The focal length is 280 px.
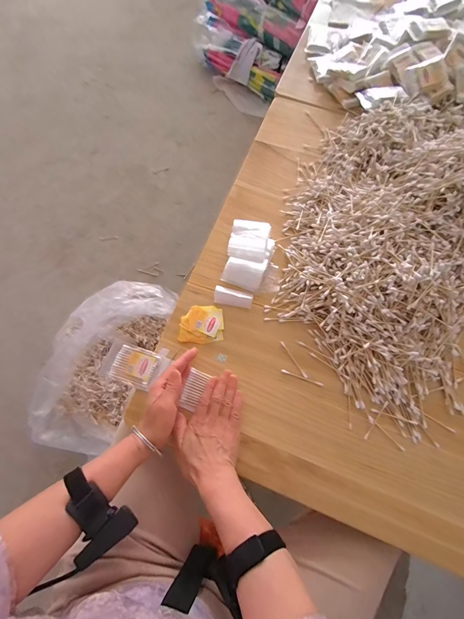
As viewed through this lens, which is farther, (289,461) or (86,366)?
(86,366)

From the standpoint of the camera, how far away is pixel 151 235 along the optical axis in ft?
3.471

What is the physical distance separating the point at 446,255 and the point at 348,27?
638 millimetres

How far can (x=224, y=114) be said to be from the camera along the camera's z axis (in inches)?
50.45

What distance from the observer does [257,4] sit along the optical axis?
3.890 feet

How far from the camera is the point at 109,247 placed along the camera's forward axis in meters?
1.061

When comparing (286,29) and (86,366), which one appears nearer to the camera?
(86,366)

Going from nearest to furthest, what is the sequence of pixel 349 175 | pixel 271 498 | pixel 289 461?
pixel 289 461
pixel 349 175
pixel 271 498

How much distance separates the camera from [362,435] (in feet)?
1.390

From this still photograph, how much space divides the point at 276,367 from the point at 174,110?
52.93 inches

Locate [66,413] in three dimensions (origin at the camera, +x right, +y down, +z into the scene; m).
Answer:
(-0.468, 0.296, 0.805)

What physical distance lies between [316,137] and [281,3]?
102.0 centimetres

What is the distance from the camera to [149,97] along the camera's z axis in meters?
1.300

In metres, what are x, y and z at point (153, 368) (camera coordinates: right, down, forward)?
(-0.128, 0.096, 0.462)

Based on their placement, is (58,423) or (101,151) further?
(101,151)

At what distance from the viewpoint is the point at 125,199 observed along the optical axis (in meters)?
1.069

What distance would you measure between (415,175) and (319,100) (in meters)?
0.325

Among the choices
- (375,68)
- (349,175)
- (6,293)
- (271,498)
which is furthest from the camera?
(6,293)

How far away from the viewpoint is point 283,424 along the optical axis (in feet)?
1.427

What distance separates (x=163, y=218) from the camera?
1.082 meters

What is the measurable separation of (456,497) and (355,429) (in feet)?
0.497

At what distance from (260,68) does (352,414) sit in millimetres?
1434

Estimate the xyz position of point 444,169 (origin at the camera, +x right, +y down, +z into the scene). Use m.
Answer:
(0.354, -0.234, 0.473)
